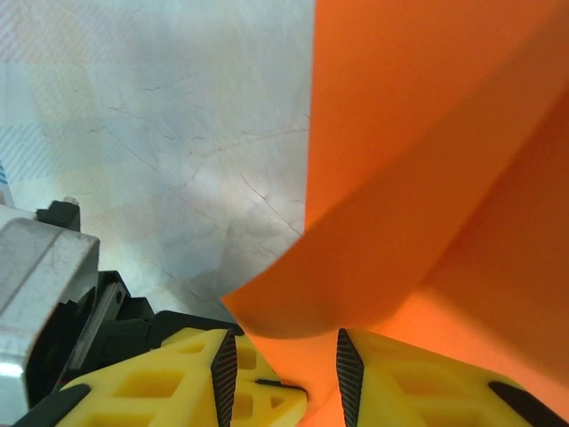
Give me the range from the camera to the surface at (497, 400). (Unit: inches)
2.2 inches
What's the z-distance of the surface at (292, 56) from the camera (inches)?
4.3 inches
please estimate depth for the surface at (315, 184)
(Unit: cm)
11.8 centimetres
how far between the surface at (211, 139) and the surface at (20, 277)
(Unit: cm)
8.8 centimetres
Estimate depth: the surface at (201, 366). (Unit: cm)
6.9 centimetres
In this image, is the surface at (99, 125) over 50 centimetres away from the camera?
nope
